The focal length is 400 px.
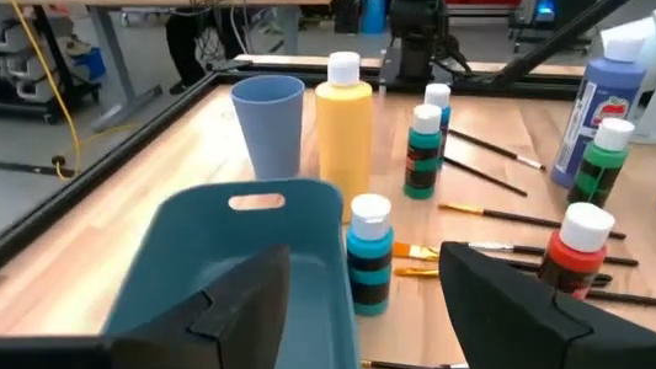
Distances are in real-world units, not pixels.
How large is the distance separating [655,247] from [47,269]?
567mm

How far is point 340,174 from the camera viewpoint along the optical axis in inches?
14.92

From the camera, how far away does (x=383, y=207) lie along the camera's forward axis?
0.27 m

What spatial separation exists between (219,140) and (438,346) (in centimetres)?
40.9

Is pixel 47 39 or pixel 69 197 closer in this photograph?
pixel 69 197

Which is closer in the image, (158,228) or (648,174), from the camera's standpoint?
(158,228)

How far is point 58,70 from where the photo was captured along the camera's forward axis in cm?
272.0

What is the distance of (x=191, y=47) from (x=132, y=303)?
2805mm

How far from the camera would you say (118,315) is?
0.23m

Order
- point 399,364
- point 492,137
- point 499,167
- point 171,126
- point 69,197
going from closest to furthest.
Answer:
point 399,364 < point 69,197 < point 499,167 < point 492,137 < point 171,126

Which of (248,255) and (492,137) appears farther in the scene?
(492,137)

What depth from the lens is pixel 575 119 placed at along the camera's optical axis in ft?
1.37

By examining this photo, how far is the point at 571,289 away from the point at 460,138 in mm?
312

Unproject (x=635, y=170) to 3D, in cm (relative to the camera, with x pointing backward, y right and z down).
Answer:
(-47.0, 36.9, -1.7)

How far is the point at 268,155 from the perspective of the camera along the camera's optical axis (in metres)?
0.45

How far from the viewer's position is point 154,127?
1.908 feet

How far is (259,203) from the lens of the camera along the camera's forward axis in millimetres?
442

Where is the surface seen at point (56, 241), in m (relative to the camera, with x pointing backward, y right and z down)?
(-0.400, -0.275, 0.058)

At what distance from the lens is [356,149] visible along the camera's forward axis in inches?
14.31

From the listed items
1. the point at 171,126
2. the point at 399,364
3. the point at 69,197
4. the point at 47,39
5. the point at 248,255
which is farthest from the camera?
the point at 47,39

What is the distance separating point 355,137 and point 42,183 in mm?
2302

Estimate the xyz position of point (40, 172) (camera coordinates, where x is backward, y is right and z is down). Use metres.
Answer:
(-2.178, -1.581, -0.064)

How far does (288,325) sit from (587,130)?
35.4 centimetres
